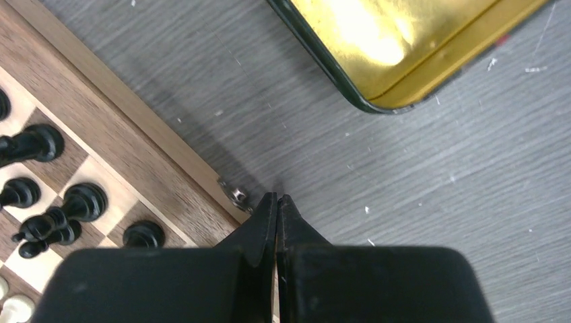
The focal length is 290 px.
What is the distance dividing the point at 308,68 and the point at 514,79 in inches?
3.57

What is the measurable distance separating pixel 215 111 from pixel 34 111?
0.262 feet

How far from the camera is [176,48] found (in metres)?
0.140

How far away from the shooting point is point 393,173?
145 millimetres

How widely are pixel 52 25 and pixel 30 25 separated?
1.2 cm

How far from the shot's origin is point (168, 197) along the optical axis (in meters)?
0.135

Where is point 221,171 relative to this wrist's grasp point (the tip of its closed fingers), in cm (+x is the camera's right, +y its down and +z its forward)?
(-2.9, -1.4, 0.6)

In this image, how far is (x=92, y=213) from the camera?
13.4cm

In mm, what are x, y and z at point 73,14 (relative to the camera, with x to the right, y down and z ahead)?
(-101, -73, 140)

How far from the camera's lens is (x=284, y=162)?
0.150m

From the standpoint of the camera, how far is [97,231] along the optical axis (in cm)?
14.5

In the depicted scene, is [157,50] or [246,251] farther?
[157,50]

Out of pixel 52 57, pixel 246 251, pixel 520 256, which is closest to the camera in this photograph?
pixel 246 251

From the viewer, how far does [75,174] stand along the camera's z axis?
0.137 m

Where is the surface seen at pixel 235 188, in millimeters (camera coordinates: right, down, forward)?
(-25, 12, 157)

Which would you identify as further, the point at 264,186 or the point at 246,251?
the point at 264,186

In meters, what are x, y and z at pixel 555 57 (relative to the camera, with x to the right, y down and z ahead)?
(0.116, -0.046, 0.123)

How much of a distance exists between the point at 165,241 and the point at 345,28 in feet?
0.425

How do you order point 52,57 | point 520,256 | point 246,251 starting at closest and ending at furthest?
1. point 246,251
2. point 52,57
3. point 520,256

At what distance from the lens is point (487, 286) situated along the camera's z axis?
157 millimetres

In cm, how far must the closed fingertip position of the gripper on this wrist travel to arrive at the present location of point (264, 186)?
1.1

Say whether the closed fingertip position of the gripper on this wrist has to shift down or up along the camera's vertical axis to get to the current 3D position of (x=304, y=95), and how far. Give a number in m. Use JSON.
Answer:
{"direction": "up", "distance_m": 0.051}

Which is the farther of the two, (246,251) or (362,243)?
(362,243)

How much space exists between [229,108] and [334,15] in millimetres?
64

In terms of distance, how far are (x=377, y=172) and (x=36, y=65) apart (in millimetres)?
162

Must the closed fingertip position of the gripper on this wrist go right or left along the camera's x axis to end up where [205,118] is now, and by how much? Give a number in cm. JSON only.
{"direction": "left", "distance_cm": 3.6}

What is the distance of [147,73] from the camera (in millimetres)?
145
